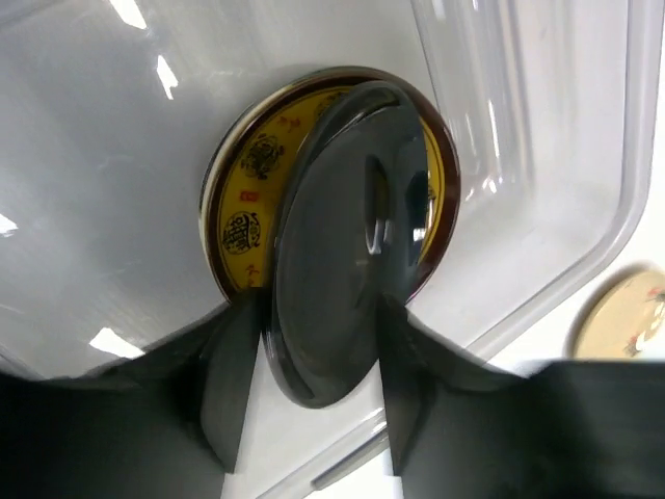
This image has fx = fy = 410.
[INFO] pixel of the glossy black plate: (348, 250)
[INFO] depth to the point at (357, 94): 164 millimeters.
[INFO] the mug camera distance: Not in view.
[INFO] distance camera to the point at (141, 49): 183 millimeters.
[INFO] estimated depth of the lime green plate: Not in the image.
